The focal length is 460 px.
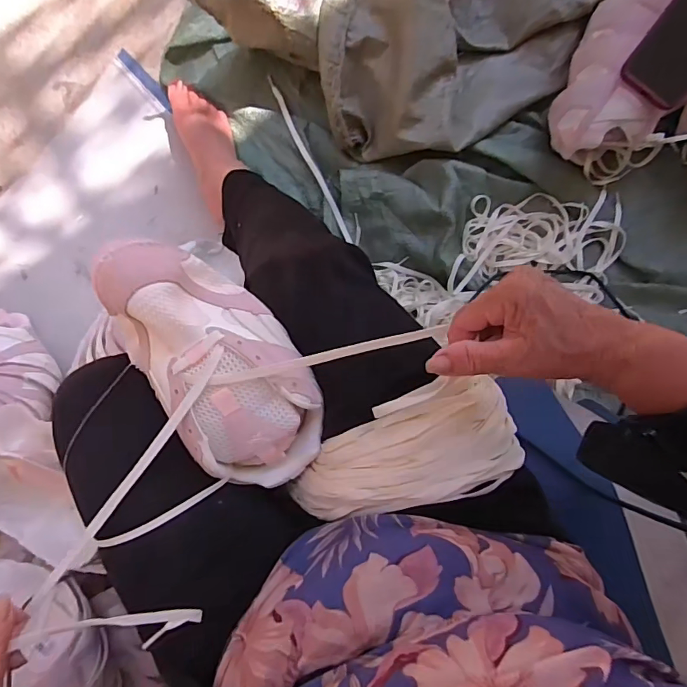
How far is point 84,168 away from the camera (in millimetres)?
751

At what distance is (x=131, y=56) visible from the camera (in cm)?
75.9

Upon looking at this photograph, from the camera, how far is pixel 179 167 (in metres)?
0.74

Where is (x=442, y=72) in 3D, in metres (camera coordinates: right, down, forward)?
(0.128, -0.345, 0.647)

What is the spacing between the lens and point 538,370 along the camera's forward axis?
286mm

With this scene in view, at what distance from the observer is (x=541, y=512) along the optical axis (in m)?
0.39

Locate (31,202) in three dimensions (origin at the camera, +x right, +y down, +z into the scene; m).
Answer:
(-0.496, -0.218, 0.757)

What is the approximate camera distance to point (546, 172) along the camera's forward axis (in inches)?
28.35

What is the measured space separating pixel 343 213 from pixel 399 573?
21.73 inches

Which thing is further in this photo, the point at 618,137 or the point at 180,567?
the point at 618,137

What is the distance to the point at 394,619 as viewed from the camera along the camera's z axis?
268mm

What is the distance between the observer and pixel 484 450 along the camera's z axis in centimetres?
35.8

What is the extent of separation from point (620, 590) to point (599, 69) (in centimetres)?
61.7

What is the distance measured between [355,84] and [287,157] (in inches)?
5.55

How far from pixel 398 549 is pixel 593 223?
0.62 m

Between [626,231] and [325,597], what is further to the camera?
[626,231]

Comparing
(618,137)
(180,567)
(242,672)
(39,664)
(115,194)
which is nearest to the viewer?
(242,672)

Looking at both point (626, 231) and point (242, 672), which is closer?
point (242, 672)

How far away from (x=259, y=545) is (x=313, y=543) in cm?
5.7

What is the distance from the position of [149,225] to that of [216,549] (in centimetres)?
55.0

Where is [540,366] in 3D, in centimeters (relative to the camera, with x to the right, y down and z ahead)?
(12.0, 1.6, 28.4)

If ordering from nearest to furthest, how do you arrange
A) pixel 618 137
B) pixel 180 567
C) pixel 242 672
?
1. pixel 242 672
2. pixel 180 567
3. pixel 618 137

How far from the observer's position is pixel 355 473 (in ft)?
1.18
